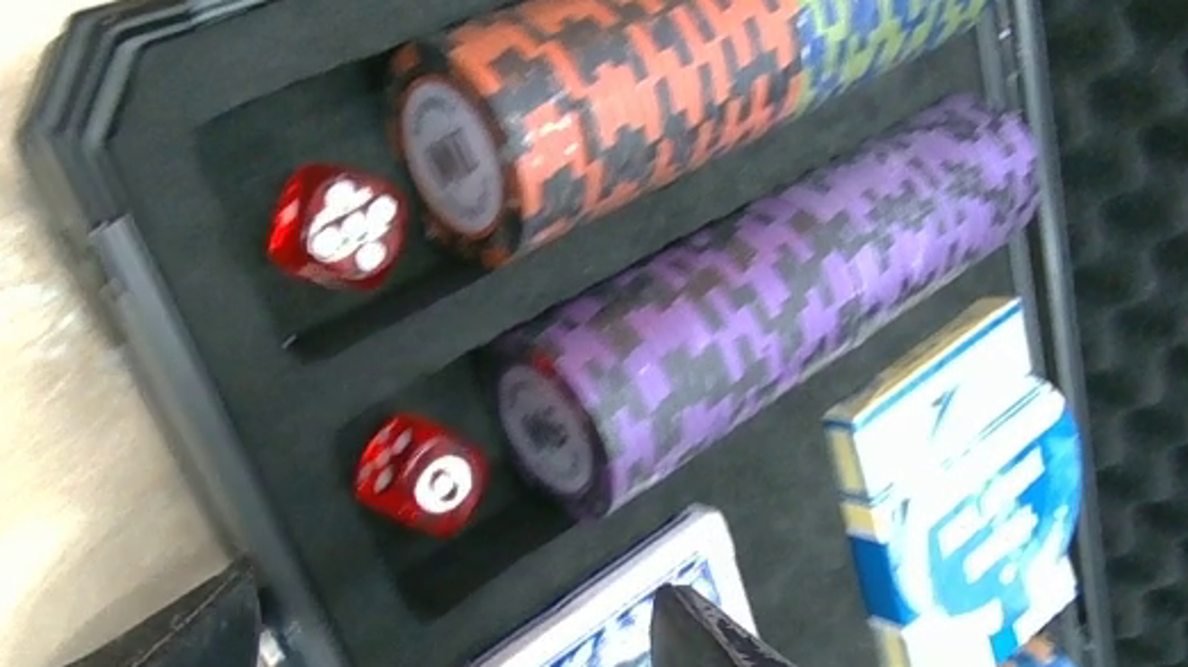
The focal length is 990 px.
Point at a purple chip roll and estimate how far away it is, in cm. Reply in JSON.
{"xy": [647, 365], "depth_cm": 17.3}
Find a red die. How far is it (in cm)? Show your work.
Pixel: (419, 476)
Opposite edges: (367, 447), (477, 502)
Size in the image = √((477 - 367)² + (502 - 447)²) = 123 px
True size ≈ 2.3 cm
Distance = focal length × true size / size in the image = 990 × 2.3 / 123 = 18.5 cm
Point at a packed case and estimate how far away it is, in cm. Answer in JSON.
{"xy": [679, 101], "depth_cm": 16.7}
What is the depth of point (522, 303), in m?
0.18
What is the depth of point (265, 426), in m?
0.15
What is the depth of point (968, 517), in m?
0.23
